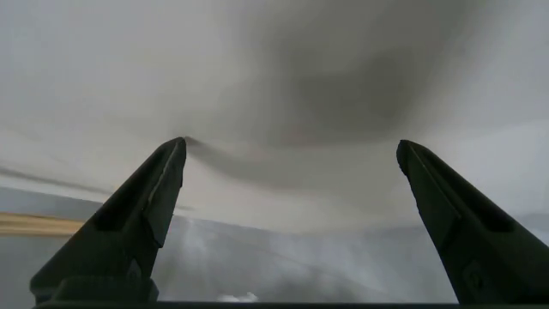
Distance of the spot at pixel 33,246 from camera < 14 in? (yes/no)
No
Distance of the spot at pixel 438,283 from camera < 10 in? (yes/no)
No
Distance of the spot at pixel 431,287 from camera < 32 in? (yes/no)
Yes
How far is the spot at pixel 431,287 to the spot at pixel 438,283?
Around 1.5 cm
